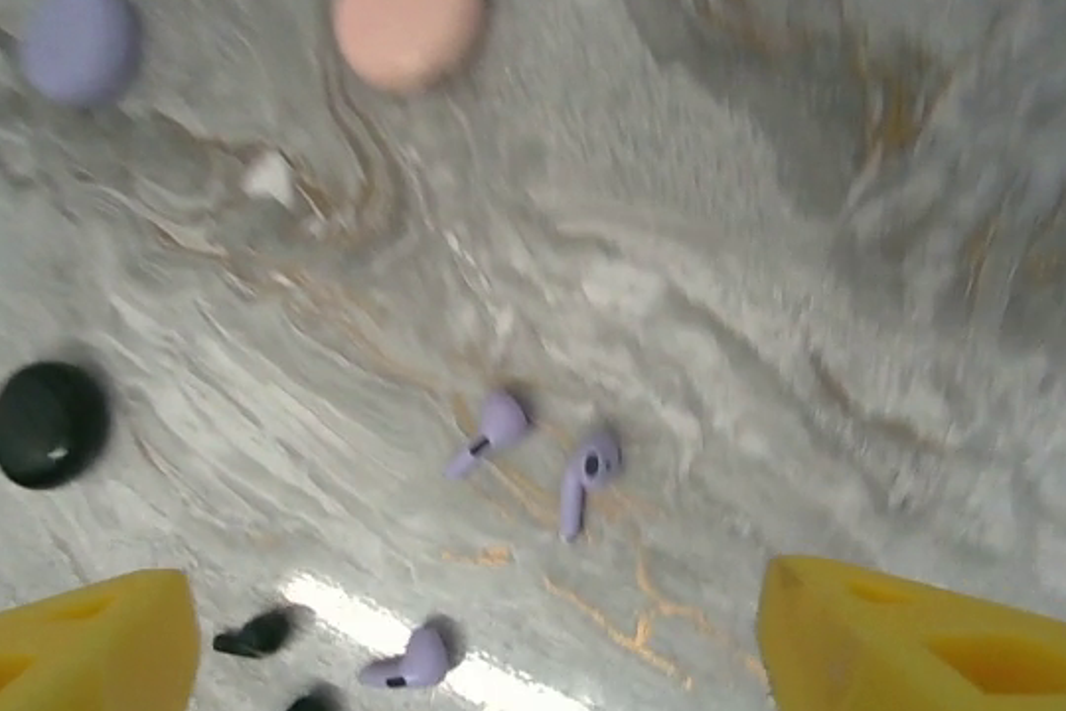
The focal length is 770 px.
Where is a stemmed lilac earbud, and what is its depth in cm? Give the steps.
Pixel: (423, 662)
Edges: (386, 686), (445, 642)
Size in the image = √((445 - 386)² + (686 - 642)²) = 74 px
Real size ≈ 2.2 cm
Distance = focal length × real size / size in the image = 770 × 2.2 / 74 = 22.9 cm
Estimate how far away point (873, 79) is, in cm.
20.4
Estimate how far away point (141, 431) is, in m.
0.291
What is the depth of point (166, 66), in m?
0.303
